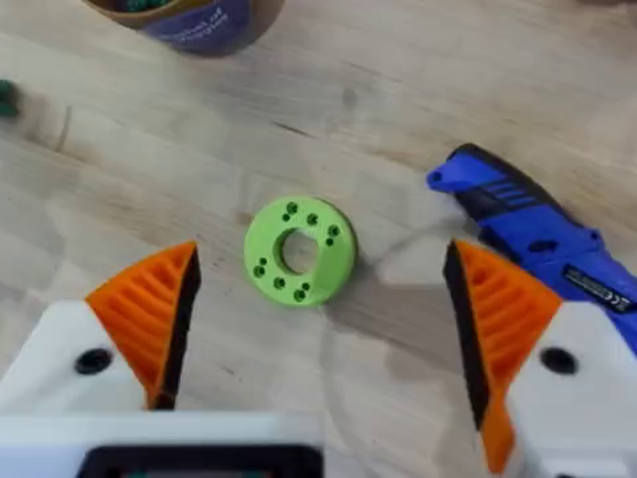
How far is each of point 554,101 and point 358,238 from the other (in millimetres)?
178

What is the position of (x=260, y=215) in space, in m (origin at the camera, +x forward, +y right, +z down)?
(0.390, -0.046, -0.019)

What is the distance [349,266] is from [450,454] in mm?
164

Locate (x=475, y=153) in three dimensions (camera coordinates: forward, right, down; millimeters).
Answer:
(342, 110, -60)

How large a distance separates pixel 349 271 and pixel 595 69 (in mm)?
234

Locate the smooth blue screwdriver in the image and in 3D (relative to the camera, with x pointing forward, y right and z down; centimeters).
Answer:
[562, 259], at (32.1, 16.0, 1.3)

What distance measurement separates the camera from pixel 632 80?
13.84 inches

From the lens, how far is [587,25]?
0.36 metres

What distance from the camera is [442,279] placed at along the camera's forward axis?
1.242 feet

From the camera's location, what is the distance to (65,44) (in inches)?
17.97

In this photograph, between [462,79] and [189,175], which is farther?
[189,175]

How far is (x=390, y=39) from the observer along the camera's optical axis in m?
0.39

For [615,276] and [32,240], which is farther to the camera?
[32,240]

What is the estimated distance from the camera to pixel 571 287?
32.0 cm

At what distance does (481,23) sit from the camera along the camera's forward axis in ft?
1.23

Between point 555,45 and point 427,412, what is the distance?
29.4 cm

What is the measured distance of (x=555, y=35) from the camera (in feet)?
1.19
